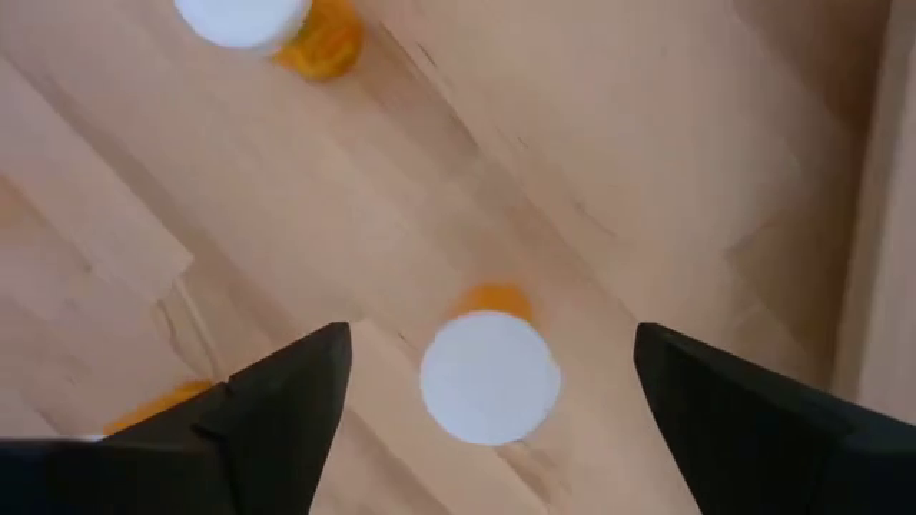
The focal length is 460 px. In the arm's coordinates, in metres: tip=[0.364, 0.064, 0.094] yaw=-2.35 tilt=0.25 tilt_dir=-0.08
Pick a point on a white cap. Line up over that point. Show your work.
White cap: pixel (491, 379)
Spot straight below the gripper: (513, 263)
Error right in the image ≈ -0.004 m
Error up in the image ≈ -0.028 m
Image right, in the arm's axes = (cos(yaw), sin(yaw)) = (cos(-2.35), sin(-2.35)) = (-0.703, -0.711)
Image up, in the arm's axes = (-sin(yaw), cos(yaw)) = (0.711, -0.703)
Move = error right × image right + error up × image up = -0.004 × (-0.703, -0.711) + (-0.028) × (0.711, -0.703) = (-0.017, 0.023) m
Goal = tip + move = (0.364, 0.064) + (-0.017, 0.023) = (0.347, 0.087) m
Distance to move = √((-0.017)² + 0.023²) = 0.029 m
Lined up before moving (within 0.02 m)? 0.029 ≥ 0.02, so no
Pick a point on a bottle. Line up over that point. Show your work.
Bottle: pixel (291, 22)
Spot straight below the gripper: (513, 263)
Error right in the image ≈ -0.067 m
Error up in the image ≈ 0.085 m
Image right, in the arm's axes = (cos(yaw), sin(yaw)) = (cos(-2.35), sin(-2.35)) = (-0.703, -0.711)
Image up, in the arm's axes = (-sin(yaw), cos(yaw)) = (0.711, -0.703)
Move = error right × image right + error up × image up = -0.067 × (-0.703, -0.711) + 0.085 × (0.711, -0.703) = (0.108, -0.012) m
Goal = tip + move = (0.364, 0.064) + (0.108, -0.012) = (0.472, 0.052) m
Distance to move = √(0.108² + (-0.012)²) = 0.109 m
Lined up before moving (within 0.02 m)? 0.109 ≥ 0.02, so no
